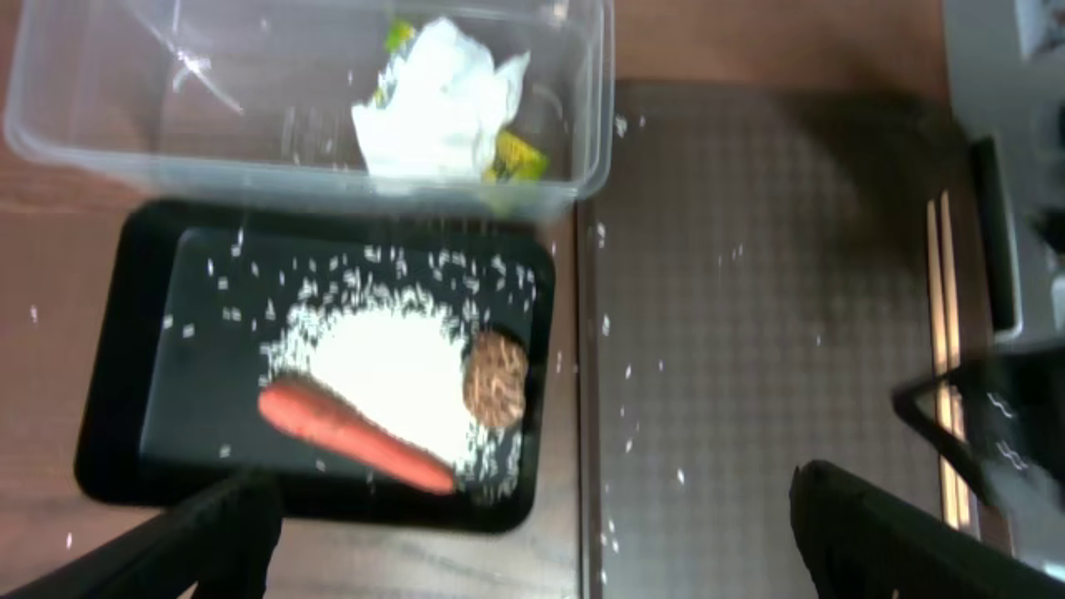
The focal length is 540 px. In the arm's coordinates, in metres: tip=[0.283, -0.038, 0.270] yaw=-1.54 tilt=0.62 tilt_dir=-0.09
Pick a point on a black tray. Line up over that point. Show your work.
Black tray: pixel (133, 383)
Where the gripper would land: (499, 413)
Offset right in the picture ≈ -0.238 m
Offset up in the picture ≈ 0.016 m
Picture right, in the arm's axes = (cos(yaw), sin(yaw)) = (cos(-1.54), sin(-1.54)) = (0.031, -1.000)
Picture up, in the arm's axes = (-sin(yaw), cos(yaw)) = (1.000, 0.031)
Move = offset right · picture right + offset up · picture up = -0.238 · (0.031, -1.000) + 0.016 · (1.000, 0.031) = (0.009, 0.238) m
Goal = tip + move = (0.283, -0.038) + (0.009, 0.238) = (0.292, 0.200) m
Length of the move = √(0.009² + 0.238²) = 0.238 m
Already lined up (within 0.02 m)? 0.238 ≥ 0.02, so no
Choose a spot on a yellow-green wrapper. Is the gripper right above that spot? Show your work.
Yellow-green wrapper: pixel (520, 157)
Where the gripper would land: (499, 413)
Offset right in the picture ≈ 0.012 m
Offset up in the picture ≈ 0.179 m
Picture right, in the arm's axes = (cos(yaw), sin(yaw)) = (cos(-1.54), sin(-1.54)) = (0.031, -1.000)
Picture up, in the arm's axes = (-sin(yaw), cos(yaw)) = (1.000, 0.031)
Move = offset right · picture right + offset up · picture up = 0.012 · (0.031, -1.000) + 0.179 · (1.000, 0.031) = (0.179, -0.006) m
Goal = tip + move = (0.283, -0.038) + (0.179, -0.006) = (0.462, -0.044) m
Length of the move = √(0.179² + (-0.006)²) = 0.179 m
Lined up (within 0.02 m)? 0.179 ≥ 0.02, so no
